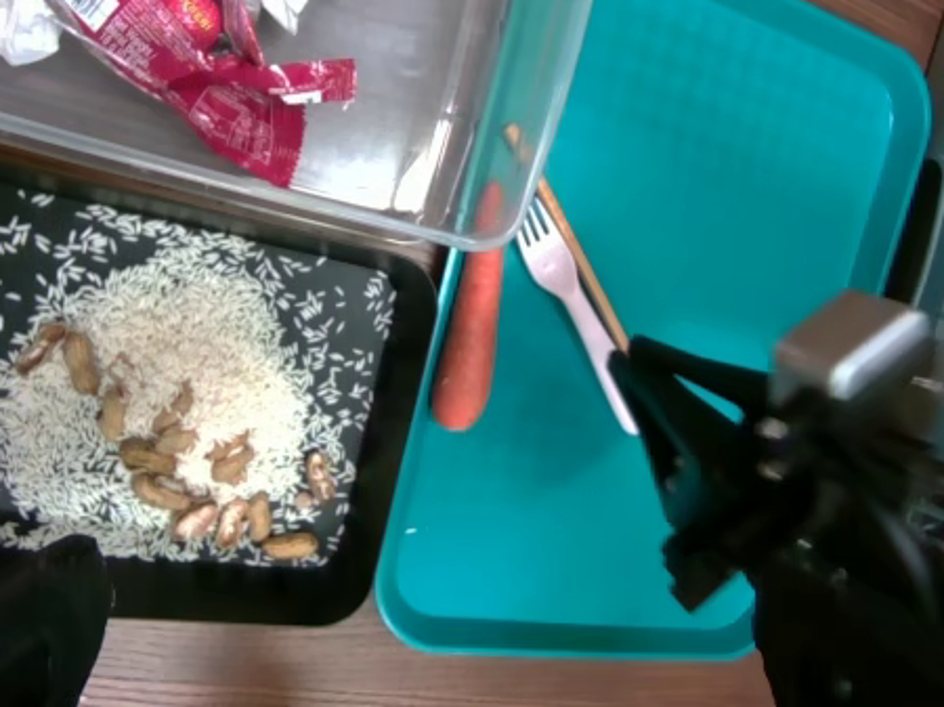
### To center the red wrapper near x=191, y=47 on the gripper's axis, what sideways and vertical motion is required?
left by 10.0 centimeters and up by 5.4 centimeters

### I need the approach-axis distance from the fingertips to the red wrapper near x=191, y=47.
about 23.2 centimeters

